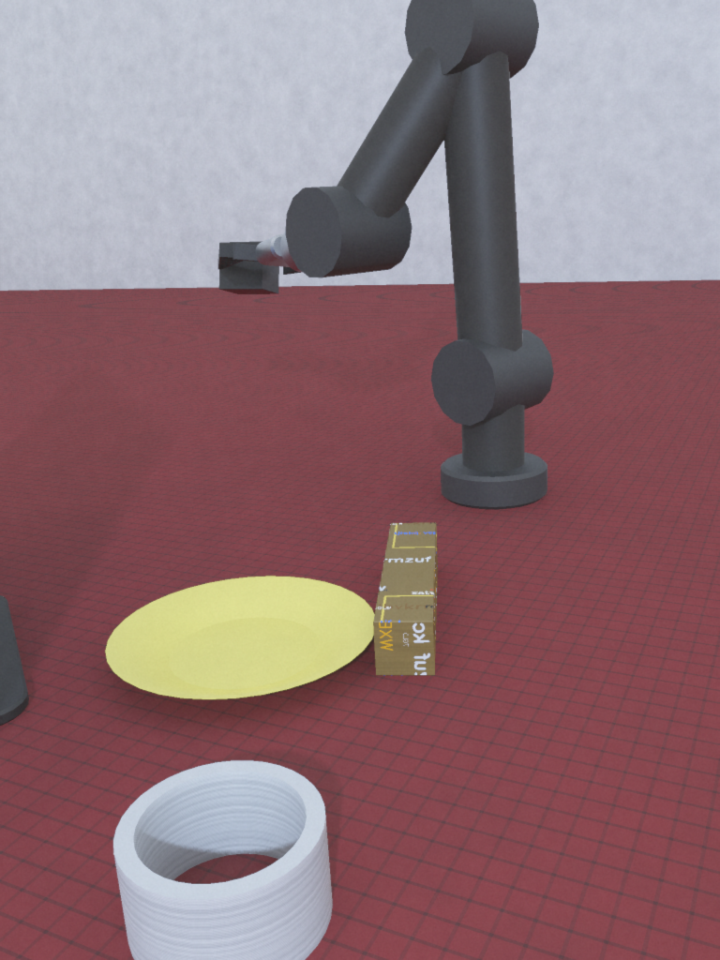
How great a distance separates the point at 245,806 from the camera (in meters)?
0.44

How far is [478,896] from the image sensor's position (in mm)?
413

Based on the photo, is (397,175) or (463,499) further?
(463,499)

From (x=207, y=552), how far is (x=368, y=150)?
415mm

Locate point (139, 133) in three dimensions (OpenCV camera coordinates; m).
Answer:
(-0.965, -1.514, 3.929)

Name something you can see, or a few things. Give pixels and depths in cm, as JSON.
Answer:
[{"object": "plate", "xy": [240, 637], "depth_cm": 66.9}]

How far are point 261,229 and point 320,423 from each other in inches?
104.86

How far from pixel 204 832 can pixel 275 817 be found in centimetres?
3.6

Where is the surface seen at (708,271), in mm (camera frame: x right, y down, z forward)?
(1190, -712, 3071)

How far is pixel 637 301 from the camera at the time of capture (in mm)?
2596

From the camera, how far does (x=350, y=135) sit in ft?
11.49

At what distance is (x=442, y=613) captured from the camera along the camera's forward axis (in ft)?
2.29

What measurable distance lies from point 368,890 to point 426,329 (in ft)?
6.38

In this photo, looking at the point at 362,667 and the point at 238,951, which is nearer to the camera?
the point at 238,951

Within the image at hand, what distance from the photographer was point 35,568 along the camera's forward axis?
2.750 ft

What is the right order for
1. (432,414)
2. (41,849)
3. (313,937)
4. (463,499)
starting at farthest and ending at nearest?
(432,414) > (463,499) > (41,849) > (313,937)

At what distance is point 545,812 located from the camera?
46.7 cm

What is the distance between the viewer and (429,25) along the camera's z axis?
0.83 m
